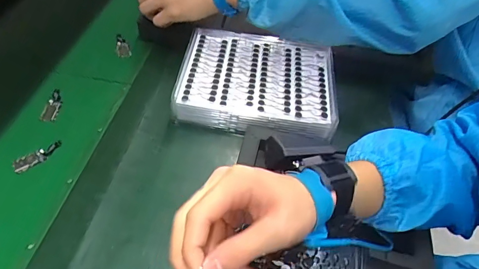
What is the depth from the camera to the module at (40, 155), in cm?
45.3
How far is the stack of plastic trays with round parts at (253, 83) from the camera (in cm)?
52.5
